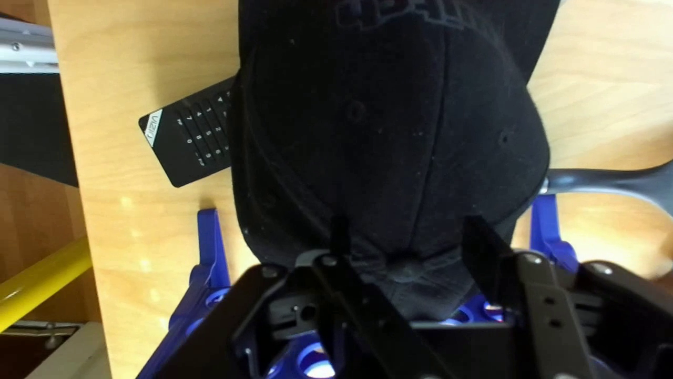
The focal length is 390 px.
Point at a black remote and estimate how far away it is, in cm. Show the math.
Position in the image: (192, 131)
Edge pixels: (184, 97), (217, 171)
Apparent size = sqrt((217 - 184)**2 + (171 - 97)**2) = 81 px
True size ~ 5.5 cm
Depth = focal length * true size / apparent size = 390 * 5.5 / 81 = 26.5 cm
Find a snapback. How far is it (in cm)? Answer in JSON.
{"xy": [400, 131], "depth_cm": 15.7}
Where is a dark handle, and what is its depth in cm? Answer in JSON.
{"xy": [604, 180], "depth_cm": 26.6}
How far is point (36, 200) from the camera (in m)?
1.167
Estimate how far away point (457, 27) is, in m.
0.162
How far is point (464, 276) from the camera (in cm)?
18.4
